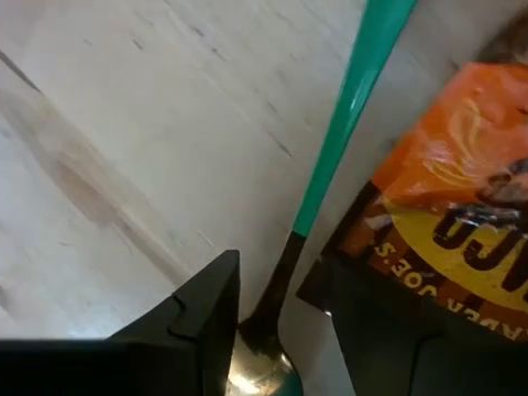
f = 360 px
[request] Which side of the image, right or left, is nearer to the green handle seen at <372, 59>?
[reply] right
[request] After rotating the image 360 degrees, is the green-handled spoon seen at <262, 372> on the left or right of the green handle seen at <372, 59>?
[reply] left
